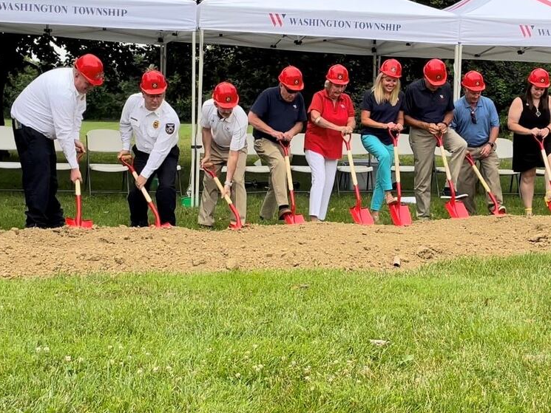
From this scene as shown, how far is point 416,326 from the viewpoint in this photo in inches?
189

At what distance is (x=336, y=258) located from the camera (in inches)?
274

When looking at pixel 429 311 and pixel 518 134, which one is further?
pixel 518 134

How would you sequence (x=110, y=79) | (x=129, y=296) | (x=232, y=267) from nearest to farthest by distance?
(x=129, y=296) < (x=232, y=267) < (x=110, y=79)

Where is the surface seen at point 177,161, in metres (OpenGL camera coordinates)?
(-0.93, 0.43, -8.80)

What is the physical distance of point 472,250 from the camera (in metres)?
7.37

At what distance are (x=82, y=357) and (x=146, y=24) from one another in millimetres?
6483

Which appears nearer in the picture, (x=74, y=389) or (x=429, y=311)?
(x=74, y=389)

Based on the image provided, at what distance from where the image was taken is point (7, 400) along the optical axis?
375 cm

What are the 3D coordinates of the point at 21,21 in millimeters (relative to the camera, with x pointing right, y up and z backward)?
(-2654, 1945, -9827)

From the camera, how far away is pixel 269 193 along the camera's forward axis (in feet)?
31.1

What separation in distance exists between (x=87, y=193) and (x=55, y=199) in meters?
4.02

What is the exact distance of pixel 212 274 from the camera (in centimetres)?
645

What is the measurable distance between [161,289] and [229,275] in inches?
23.8

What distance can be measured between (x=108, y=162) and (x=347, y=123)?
10.5 m

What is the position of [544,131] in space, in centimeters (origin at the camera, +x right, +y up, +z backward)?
(295, 82, -971)

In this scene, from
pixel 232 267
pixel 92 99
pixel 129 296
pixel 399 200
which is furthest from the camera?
pixel 92 99

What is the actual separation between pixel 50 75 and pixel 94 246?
1981 mm

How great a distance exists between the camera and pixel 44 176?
8326mm

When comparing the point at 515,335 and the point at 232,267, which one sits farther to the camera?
the point at 232,267

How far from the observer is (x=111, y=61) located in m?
17.0

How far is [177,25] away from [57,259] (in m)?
4.20

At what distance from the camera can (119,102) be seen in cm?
4427
